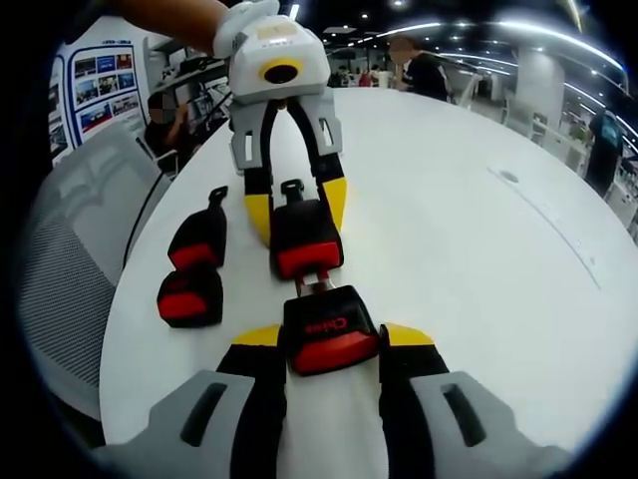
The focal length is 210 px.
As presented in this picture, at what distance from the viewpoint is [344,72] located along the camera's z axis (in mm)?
4211

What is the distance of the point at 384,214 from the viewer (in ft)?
0.681

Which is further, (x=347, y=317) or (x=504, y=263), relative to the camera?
(x=504, y=263)

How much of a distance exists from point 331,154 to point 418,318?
5.87 inches

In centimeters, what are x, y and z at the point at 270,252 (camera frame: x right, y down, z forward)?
(-4.8, 1.6, 18.1)

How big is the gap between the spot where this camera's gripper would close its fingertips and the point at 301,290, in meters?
0.036

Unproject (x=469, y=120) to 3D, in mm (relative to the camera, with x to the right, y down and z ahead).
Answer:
(555, -443, 583)

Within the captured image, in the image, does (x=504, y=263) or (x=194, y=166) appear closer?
(x=504, y=263)

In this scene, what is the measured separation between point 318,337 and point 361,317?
2.6cm

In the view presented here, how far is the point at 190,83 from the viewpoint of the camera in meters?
1.967

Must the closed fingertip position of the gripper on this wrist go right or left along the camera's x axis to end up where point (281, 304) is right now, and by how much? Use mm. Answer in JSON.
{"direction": "left", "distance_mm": 36}

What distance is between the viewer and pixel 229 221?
223mm

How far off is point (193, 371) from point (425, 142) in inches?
19.03

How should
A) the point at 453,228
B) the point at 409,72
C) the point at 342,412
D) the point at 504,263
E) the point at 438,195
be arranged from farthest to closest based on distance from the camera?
1. the point at 409,72
2. the point at 438,195
3. the point at 453,228
4. the point at 504,263
5. the point at 342,412

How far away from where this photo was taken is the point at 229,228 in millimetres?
214

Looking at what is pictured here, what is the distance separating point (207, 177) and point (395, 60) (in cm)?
167.3

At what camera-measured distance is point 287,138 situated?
0.423 m

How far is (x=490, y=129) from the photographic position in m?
0.523

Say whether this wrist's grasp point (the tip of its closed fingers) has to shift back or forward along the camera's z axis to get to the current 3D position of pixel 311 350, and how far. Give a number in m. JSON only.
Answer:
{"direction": "back", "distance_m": 0.030}

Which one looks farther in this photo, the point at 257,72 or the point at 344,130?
the point at 344,130

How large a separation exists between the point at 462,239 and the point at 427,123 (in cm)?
47.6

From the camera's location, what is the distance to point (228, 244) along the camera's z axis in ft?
0.640

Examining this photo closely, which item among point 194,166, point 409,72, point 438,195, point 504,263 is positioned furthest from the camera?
point 409,72

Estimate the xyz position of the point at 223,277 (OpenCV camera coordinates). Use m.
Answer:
(-0.088, 0.037, 0.165)

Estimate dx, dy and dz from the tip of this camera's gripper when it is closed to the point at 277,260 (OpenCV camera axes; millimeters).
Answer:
(-38, -43, 22)

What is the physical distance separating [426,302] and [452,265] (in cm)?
4.5

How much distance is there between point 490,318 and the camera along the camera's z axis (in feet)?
0.367
